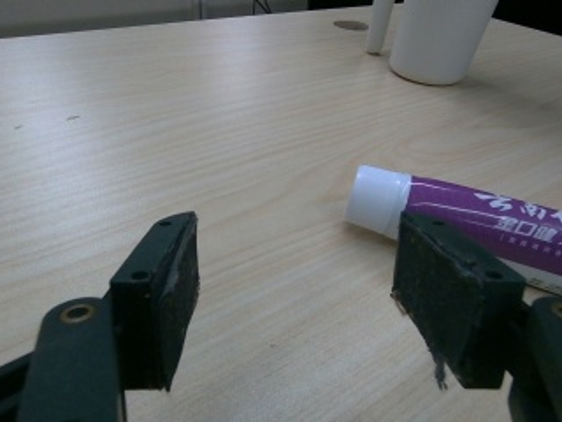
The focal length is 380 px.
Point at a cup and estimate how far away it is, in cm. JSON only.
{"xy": [441, 39], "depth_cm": 31.3}
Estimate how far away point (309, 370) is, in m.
0.130
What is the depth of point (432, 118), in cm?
29.0
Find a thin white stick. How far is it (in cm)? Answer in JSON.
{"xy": [381, 27], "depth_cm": 37.8}
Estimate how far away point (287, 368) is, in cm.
13.0
